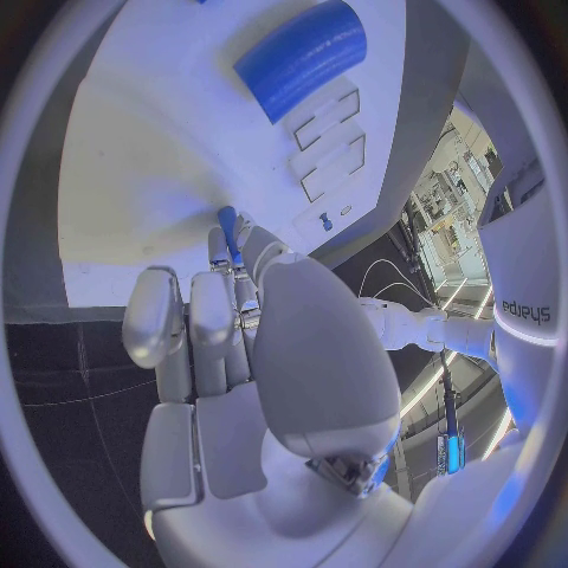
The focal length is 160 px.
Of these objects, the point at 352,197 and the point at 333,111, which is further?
the point at 352,197

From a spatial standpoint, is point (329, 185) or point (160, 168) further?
point (329, 185)

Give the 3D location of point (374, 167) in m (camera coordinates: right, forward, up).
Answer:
(0.134, 0.178, 0.130)

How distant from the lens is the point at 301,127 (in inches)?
3.64

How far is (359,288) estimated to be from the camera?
67.9cm

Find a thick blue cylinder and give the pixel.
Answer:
(302, 57)

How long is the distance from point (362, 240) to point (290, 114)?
1.762 ft

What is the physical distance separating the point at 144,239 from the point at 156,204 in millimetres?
37

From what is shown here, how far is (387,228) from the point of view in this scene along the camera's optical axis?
1.918 feet

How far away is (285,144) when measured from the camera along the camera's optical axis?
0.112 m

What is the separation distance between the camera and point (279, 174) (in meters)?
0.136

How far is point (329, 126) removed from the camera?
0.311 ft

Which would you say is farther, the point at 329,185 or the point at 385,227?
the point at 385,227

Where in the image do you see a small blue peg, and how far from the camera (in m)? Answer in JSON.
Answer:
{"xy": [227, 234], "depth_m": 0.127}

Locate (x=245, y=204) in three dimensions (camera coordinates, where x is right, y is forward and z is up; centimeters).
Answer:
(-3.3, 14.9, 6.3)

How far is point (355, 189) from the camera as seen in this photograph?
0.678ft

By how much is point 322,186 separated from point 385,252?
0.691 metres

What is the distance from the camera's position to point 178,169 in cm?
8.7

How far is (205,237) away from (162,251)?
0.048 meters
